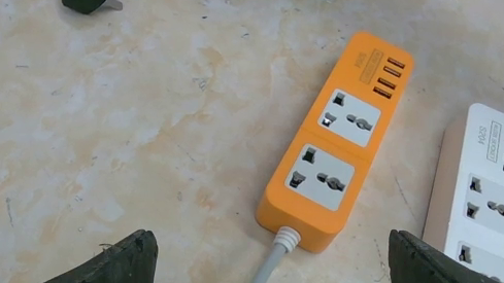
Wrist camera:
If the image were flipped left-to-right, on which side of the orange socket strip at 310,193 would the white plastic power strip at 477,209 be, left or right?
left

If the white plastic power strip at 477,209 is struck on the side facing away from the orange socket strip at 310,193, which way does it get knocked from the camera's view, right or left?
left

